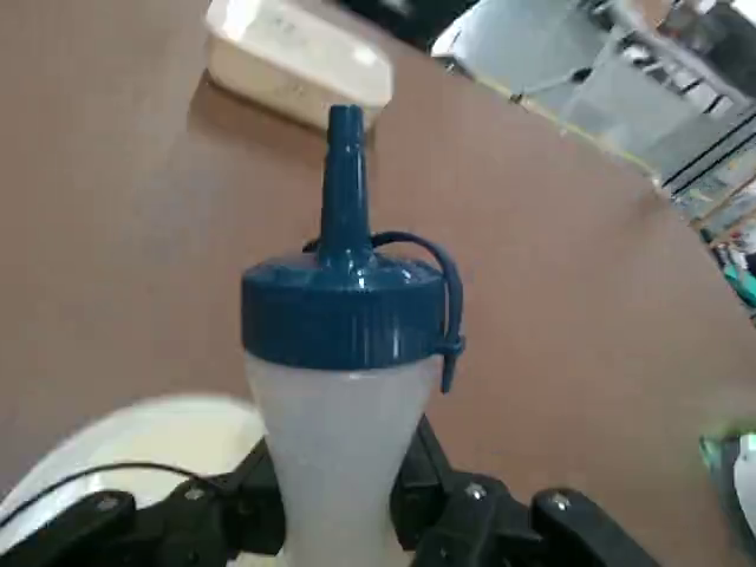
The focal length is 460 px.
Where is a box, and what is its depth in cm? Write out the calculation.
Location: (298, 62)
Opposite edges: (206, 22), (387, 103)
Apparent span = √((387 - 206)² + (103 - 22)²) = 198 px
Real span ≈ 18.8 cm
Distance from the camera = focal length · real span / apparent span = 460 · 18.8 / 198 = 43.7 cm
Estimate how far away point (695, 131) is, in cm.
282.7
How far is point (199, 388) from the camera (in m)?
0.301
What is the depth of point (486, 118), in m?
0.732
